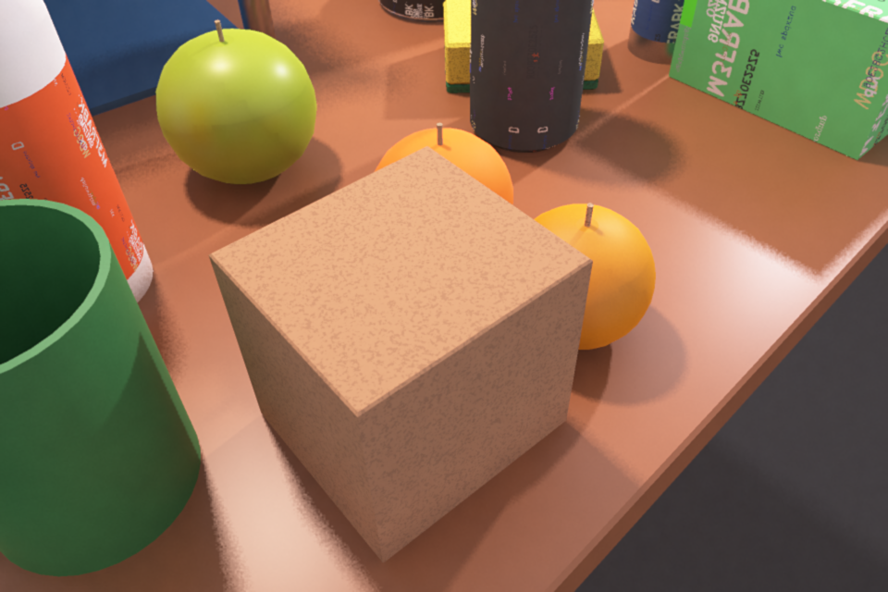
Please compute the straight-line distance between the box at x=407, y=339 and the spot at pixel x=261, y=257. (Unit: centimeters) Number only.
6.0

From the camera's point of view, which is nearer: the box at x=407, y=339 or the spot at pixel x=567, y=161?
box at x=407, y=339

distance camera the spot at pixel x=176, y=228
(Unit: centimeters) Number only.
39.3

